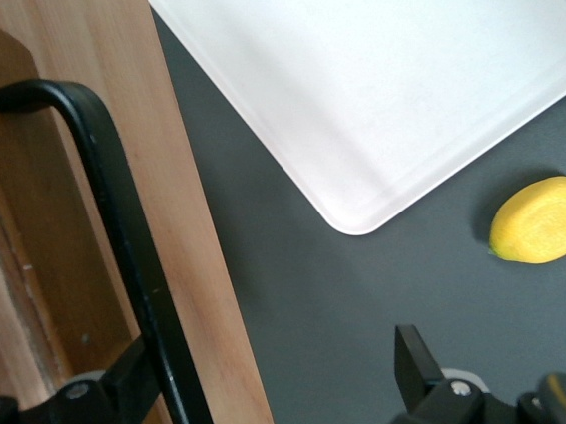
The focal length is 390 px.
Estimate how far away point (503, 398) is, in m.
0.380
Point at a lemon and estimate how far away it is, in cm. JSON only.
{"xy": [551, 214], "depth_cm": 29.2}
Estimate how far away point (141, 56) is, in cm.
20.7
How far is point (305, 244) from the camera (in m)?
0.398
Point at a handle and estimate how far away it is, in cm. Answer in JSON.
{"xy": [83, 110], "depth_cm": 11.2}
